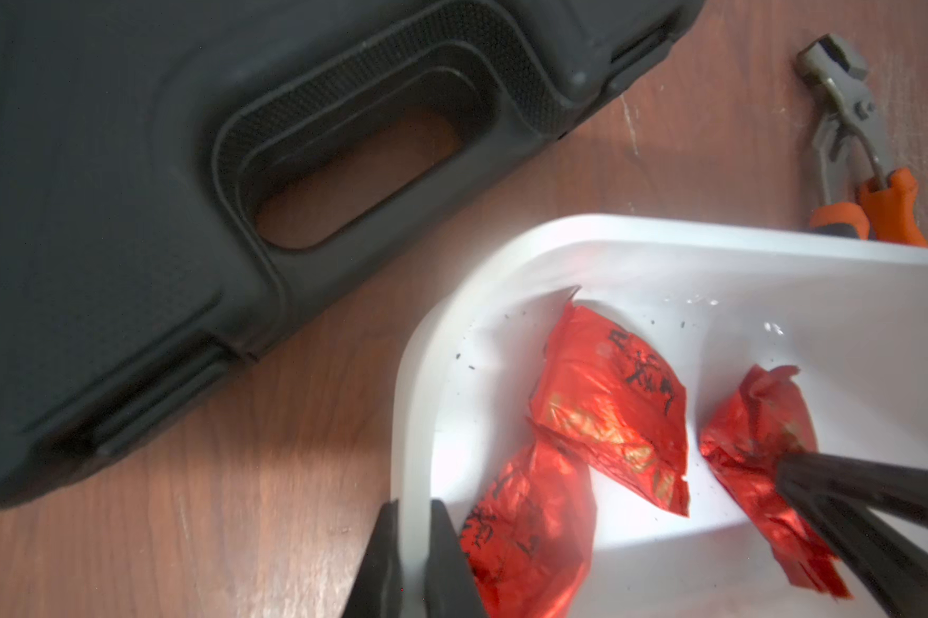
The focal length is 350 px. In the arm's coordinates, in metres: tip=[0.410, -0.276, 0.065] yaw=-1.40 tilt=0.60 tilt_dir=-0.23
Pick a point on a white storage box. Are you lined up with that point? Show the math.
White storage box: pixel (729, 320)
Going straight down, the gripper lands at: (384, 454)
Error right in the image ≈ 0.176 m
Error up in the image ≈ 0.052 m
Image right, in the arm's axes = (cos(yaw), sin(yaw)) = (cos(-1.40), sin(-1.40)) = (0.170, -0.985)
Image up, in the arm's axes = (-sin(yaw), cos(yaw)) = (0.985, 0.170)
Move = error right × image right + error up × image up = 0.176 × (0.170, -0.985) + 0.052 × (0.985, 0.170) = (0.081, -0.165) m
Goal = tip + move = (0.410, -0.276) + (0.081, -0.165) = (0.491, -0.441) m
Distance to move = √(0.081² + (-0.165)²) = 0.184 m
Lined up (within 0.02 m)? 0.184 ≥ 0.02, so no
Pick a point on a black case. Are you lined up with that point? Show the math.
Black case: pixel (118, 112)
Going straight down, the gripper lands at: (384, 454)
Error right in the image ≈ -0.066 m
Error up in the image ≈ 0.086 m
Image right, in the arm's axes = (cos(yaw), sin(yaw)) = (cos(-1.40), sin(-1.40)) = (0.170, -0.985)
Image up, in the arm's axes = (-sin(yaw), cos(yaw)) = (0.985, 0.170)
Move = error right × image right + error up × image up = -0.066 × (0.170, -0.985) + 0.086 × (0.985, 0.170) = (0.073, 0.080) m
Goal = tip + move = (0.410, -0.276) + (0.073, 0.080) = (0.483, -0.196) m
Distance to move = √(0.073² + 0.080²) = 0.108 m
Lined up (within 0.02 m)? 0.108 ≥ 0.02, so no
